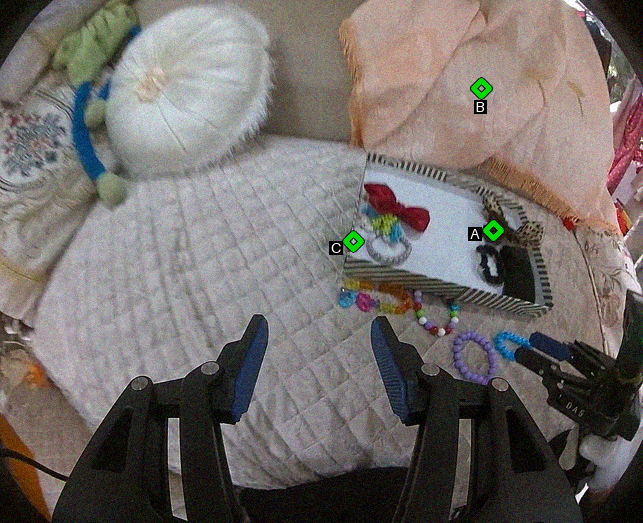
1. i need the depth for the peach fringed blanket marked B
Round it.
Close to 30 centimetres.
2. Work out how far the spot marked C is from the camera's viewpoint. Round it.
Its depth is about 32 centimetres.
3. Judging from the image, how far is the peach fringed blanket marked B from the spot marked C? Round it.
Best guess: 40 centimetres.
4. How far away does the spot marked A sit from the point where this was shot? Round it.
Maybe 32 centimetres.
